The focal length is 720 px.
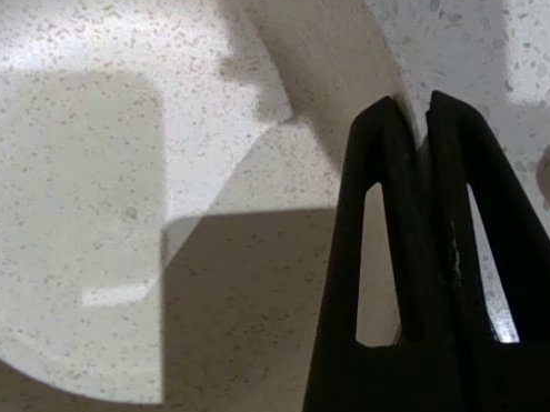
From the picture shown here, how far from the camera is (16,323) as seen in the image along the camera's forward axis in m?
0.170

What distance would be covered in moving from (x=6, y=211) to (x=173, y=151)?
0.129 ft

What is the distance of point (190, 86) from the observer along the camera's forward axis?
0.173 meters

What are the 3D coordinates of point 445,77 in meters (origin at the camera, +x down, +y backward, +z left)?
(-0.032, -0.174, -0.042)

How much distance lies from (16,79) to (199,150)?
0.145ft

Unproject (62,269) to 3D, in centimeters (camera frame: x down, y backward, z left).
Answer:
(1.4, -17.2, 4.8)

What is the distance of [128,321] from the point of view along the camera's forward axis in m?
0.171

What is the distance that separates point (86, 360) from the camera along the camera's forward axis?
17.0cm

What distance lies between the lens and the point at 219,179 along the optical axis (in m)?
0.173

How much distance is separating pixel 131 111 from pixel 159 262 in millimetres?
36

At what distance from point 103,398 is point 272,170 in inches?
2.48

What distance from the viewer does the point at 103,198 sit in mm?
174

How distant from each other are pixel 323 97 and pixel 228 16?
0.029 metres

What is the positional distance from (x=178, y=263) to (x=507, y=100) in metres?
0.089

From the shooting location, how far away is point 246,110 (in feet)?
0.567

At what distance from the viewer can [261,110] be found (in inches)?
6.79

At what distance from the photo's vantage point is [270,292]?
17.0 cm

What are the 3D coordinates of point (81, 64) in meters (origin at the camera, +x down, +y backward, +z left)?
(-0.033, -0.173, 0.045)
